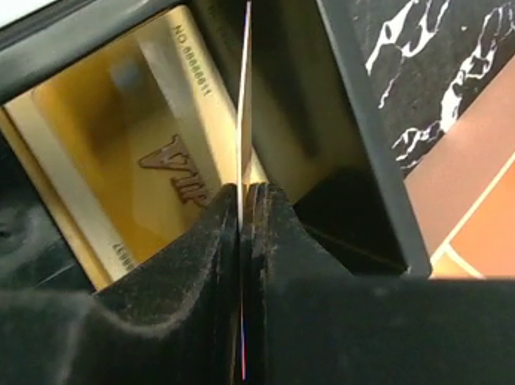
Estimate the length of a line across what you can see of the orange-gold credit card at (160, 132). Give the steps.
Real size: about 6.4 cm
Opposite edges: (45, 201), (226, 94)
Apparent size = sqrt((226 - 45)^2 + (201 - 94)^2) = 210 px
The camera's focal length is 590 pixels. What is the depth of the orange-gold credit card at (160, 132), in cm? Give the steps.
Distance = focal length * real size / apparent size = 590 * 6.4 / 210 = 18.0 cm
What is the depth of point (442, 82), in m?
0.29
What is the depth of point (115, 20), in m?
0.11
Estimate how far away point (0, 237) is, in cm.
17.3
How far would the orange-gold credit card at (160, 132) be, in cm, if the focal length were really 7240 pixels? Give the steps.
Distance = focal length * real size / apparent size = 7240 * 6.4 / 210 = 220.6 cm
